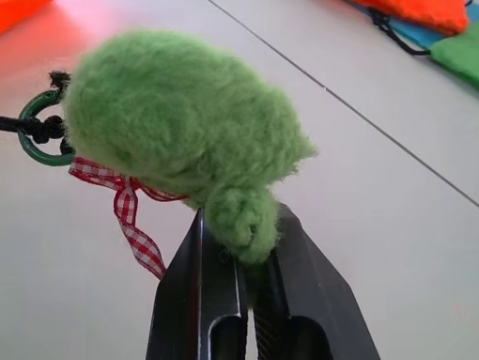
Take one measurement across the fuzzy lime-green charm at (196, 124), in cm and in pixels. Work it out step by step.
Real size ≈ 3.0 cm
Endpoints: (155, 188), (239, 59)
Apparent size = √((239 - 155)² + (188 - 59)²) = 154 px
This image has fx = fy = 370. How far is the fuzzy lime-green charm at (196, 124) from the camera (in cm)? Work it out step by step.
Depth = focal length × real size / apparent size = 370 × 3.0 / 154 = 7.2 cm
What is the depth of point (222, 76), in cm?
6.8
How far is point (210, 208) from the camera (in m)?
0.071
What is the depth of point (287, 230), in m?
0.076
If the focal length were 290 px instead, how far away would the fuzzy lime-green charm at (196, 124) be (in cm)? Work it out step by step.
Depth = focal length × real size / apparent size = 290 × 3.0 / 154 = 5.6 cm
